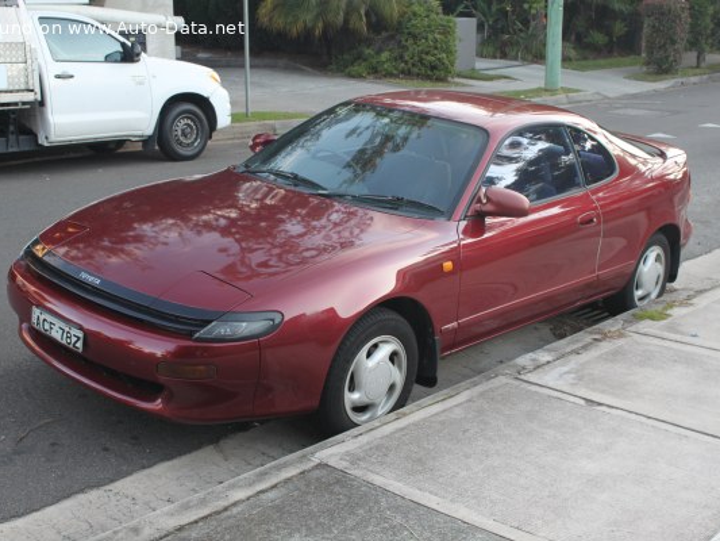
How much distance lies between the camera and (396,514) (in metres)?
3.47

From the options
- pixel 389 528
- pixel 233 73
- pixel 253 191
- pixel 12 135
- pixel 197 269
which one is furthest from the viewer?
pixel 233 73

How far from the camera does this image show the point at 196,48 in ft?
85.5

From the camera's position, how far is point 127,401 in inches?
160

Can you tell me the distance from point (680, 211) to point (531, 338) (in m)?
1.38

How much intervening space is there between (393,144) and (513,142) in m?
0.68

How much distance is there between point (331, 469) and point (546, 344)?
271 centimetres

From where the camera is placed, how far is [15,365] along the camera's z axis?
5.11 meters

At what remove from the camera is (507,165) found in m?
5.27

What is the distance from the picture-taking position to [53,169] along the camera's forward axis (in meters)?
10.9

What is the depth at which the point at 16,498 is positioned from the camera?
12.7 feet

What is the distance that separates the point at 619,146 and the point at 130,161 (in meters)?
7.04

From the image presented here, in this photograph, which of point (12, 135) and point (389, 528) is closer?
point (389, 528)

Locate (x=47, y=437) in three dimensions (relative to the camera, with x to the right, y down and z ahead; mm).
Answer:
(-1420, 759, 4364)

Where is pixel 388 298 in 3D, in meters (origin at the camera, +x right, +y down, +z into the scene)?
(0.13, 0.13, 4.36)

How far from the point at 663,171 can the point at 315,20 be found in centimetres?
1571

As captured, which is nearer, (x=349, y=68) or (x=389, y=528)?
(x=389, y=528)

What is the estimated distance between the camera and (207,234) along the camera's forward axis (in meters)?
4.48

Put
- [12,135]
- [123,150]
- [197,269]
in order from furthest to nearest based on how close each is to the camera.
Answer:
[123,150] → [12,135] → [197,269]

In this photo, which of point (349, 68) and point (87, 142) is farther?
point (349, 68)

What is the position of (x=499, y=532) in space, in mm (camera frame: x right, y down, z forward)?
(491, 923, 3388)

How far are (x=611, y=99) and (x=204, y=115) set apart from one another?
12.9 metres

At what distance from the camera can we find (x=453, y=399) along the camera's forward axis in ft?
14.9
